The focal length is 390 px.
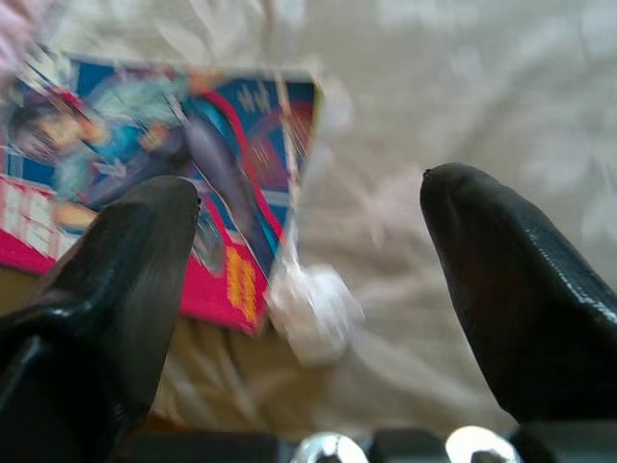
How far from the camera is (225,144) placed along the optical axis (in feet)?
0.79

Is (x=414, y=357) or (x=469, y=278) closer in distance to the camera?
(x=469, y=278)

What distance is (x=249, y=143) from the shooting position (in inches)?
9.37

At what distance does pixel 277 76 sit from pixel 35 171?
0.17 meters

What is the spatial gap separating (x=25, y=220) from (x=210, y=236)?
12.6 centimetres

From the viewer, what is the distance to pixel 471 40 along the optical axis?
25.3cm

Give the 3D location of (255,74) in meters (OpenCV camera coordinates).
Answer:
(-0.031, -0.103, 0.260)

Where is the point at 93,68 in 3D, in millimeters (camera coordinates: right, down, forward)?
(-153, -116, 282)

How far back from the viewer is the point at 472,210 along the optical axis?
0.245ft

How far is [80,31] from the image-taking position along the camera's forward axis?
0.992 ft

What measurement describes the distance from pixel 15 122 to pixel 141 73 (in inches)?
3.67

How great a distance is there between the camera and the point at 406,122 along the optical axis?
0.796ft

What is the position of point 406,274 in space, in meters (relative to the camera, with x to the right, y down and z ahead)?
(0.058, 0.026, 0.217)

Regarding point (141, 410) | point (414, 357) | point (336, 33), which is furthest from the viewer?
point (336, 33)

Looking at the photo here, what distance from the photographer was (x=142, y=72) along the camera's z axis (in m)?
0.27

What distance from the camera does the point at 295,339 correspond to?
21.0 centimetres

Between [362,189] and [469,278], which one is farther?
[362,189]

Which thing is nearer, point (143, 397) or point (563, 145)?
point (143, 397)

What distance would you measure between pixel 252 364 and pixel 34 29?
30.4cm

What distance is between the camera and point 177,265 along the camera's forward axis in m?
0.08

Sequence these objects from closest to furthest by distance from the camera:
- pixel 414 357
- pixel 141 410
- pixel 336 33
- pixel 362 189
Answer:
pixel 141 410
pixel 414 357
pixel 362 189
pixel 336 33

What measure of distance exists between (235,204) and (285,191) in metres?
0.03

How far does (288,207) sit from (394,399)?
121 millimetres
